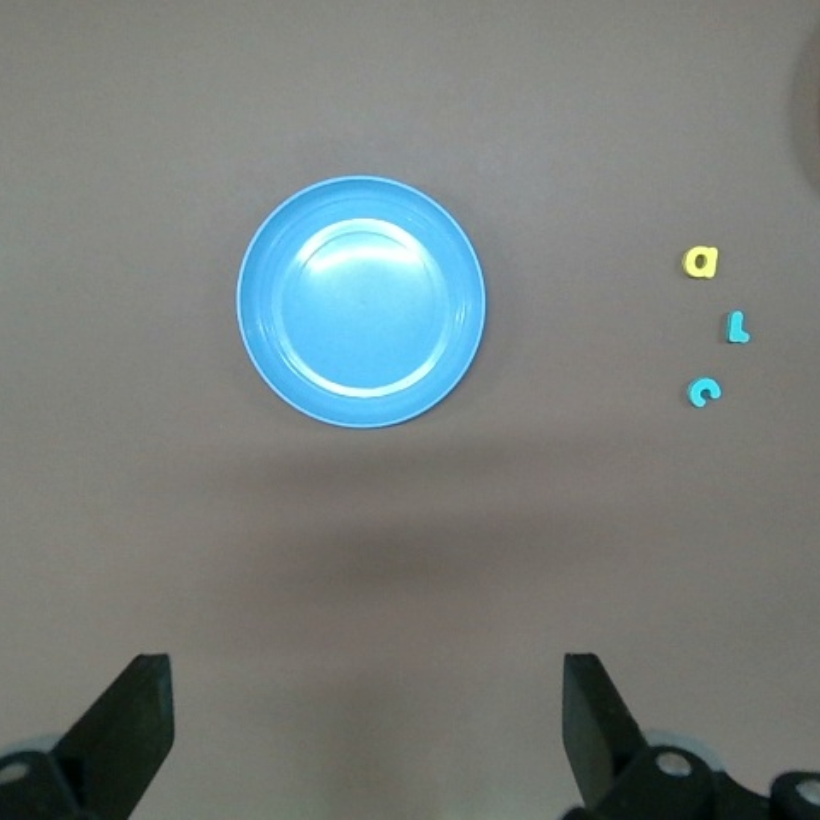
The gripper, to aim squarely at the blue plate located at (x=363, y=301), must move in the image up.
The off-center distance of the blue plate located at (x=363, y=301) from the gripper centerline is 3 centimetres left.
